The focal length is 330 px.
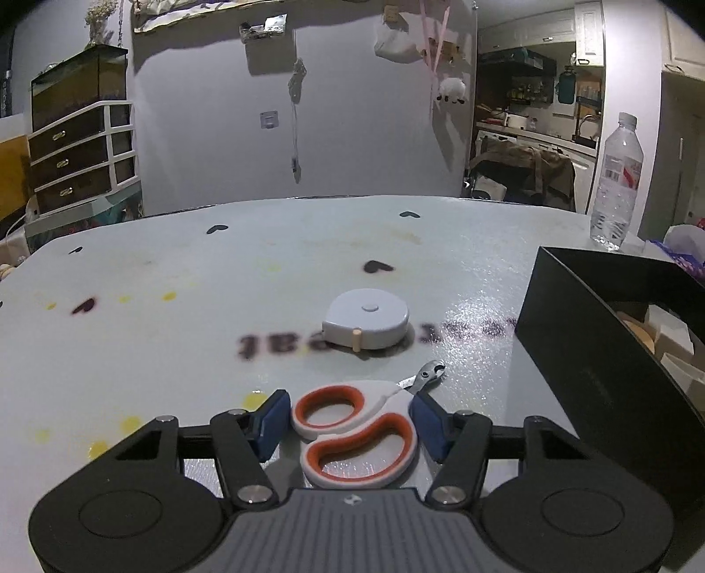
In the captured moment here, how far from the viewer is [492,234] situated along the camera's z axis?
38.4 centimetres

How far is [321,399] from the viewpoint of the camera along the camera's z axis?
0.511 feet

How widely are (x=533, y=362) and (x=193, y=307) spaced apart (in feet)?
0.837

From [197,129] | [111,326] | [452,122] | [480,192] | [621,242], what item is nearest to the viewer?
[111,326]

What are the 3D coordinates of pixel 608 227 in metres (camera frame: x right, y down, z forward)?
(0.394, -0.145, 0.376)

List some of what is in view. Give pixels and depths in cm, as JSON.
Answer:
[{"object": "round grey tape measure", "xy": [365, 325], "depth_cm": 19.9}, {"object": "table", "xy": [176, 308], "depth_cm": 24.0}, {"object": "black box", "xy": [591, 352], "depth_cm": 13.9}]

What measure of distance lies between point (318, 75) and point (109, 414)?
102.6 cm

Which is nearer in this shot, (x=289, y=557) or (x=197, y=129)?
(x=289, y=557)

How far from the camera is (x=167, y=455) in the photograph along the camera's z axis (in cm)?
7.1

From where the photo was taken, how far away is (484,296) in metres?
0.260

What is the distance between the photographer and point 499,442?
3.53 inches

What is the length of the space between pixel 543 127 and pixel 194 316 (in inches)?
125.14

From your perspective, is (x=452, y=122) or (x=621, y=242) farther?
(x=452, y=122)

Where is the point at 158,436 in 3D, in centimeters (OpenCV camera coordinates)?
(-5.7, 3.4, 8.1)

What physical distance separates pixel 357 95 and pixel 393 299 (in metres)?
0.921

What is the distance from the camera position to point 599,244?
0.400 m

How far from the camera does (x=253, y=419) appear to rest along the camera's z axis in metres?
0.107

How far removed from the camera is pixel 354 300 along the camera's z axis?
0.220 m
